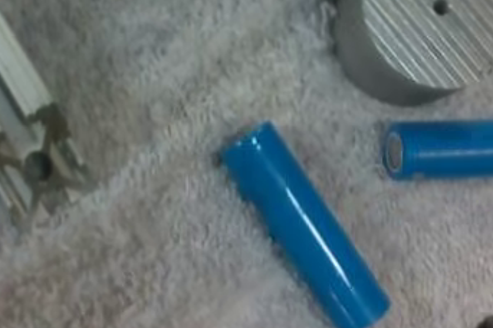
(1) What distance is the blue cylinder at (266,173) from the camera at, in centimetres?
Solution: 25.1
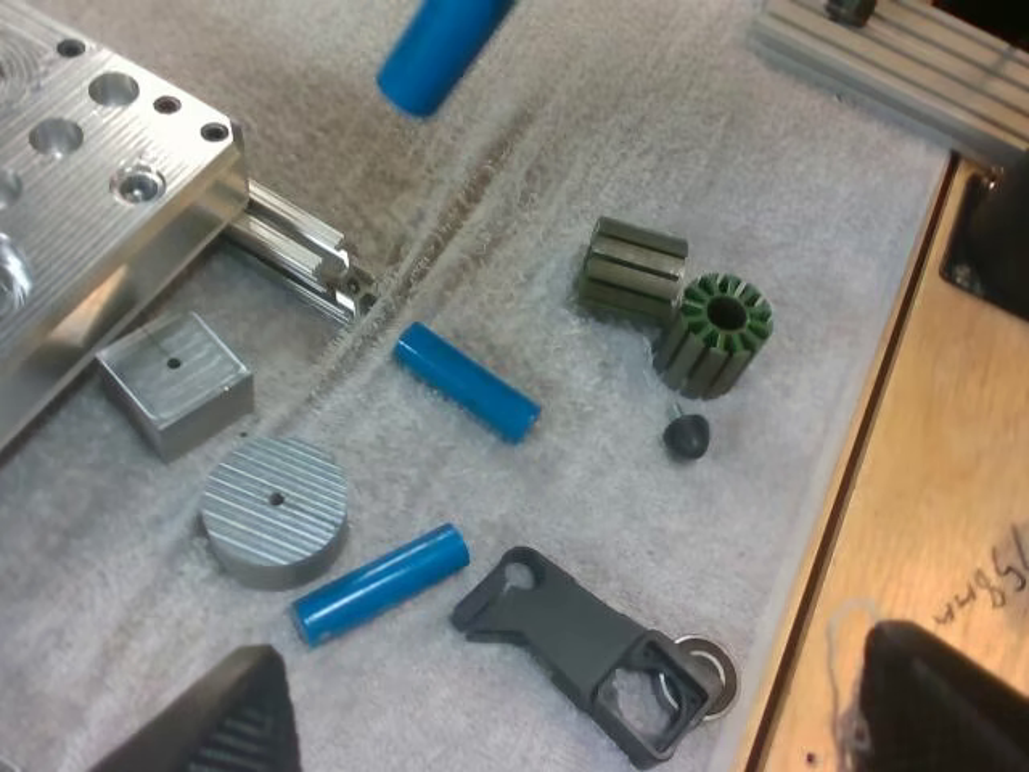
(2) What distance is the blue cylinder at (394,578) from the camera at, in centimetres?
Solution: 35.2
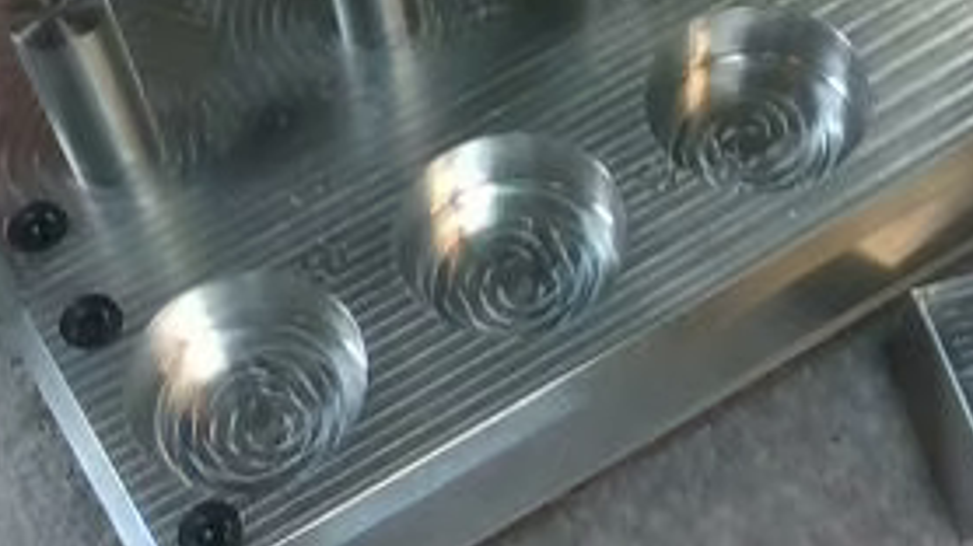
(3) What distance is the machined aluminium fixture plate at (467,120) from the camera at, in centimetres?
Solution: 38.5
